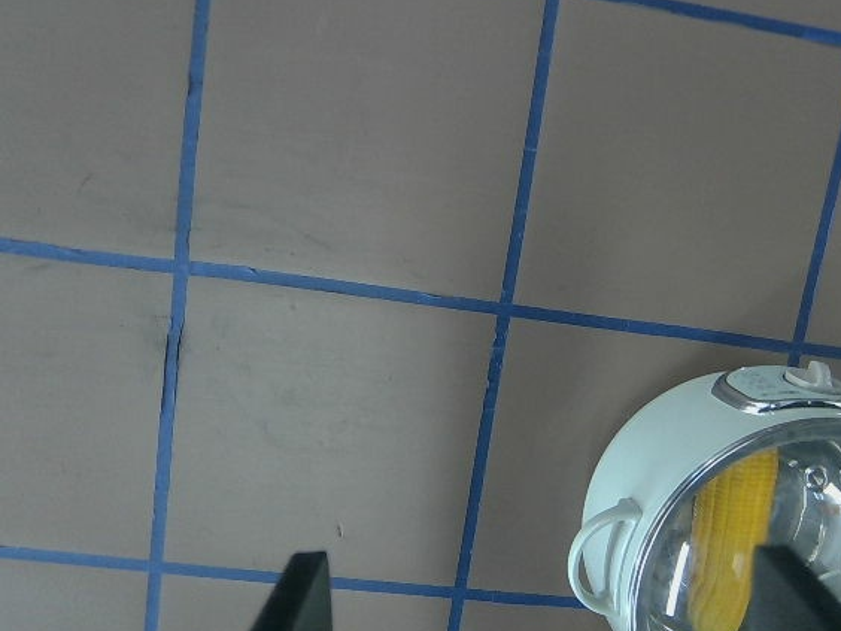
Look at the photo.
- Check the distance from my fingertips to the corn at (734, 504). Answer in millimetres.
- 360mm
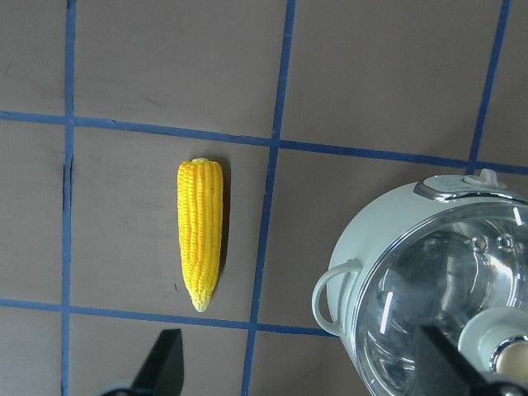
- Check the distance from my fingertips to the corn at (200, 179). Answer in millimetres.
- 280mm
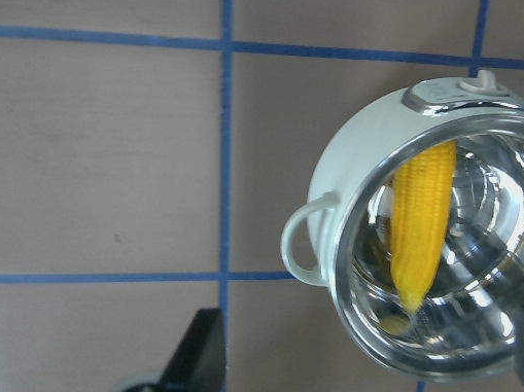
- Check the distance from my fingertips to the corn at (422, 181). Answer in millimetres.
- 249mm
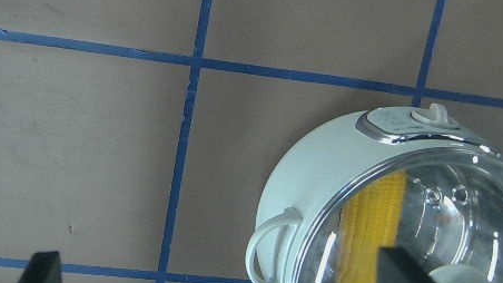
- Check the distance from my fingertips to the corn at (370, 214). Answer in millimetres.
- 353mm
